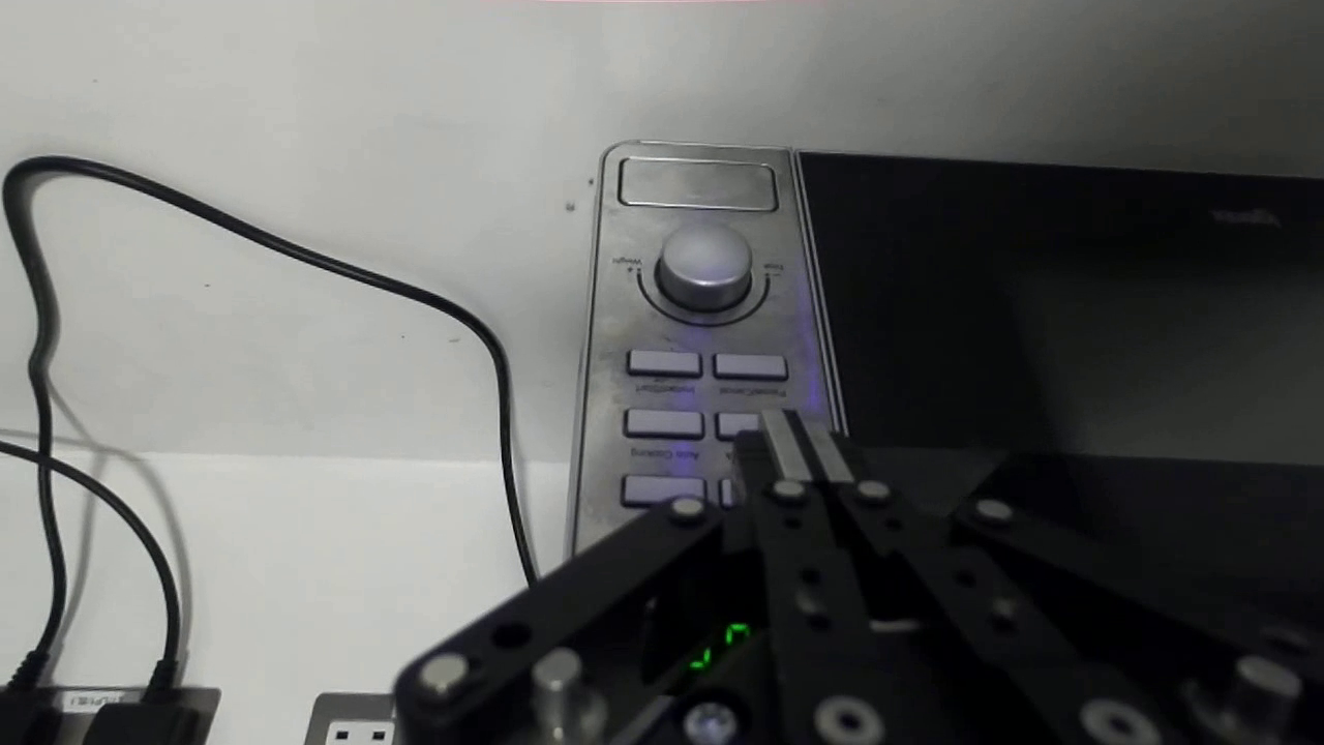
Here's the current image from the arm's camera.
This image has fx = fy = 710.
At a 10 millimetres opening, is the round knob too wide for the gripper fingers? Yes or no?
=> Yes.
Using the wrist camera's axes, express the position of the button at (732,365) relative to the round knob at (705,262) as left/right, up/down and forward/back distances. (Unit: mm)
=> 7 millimetres right; 34 millimetres down; 12 millimetres back.
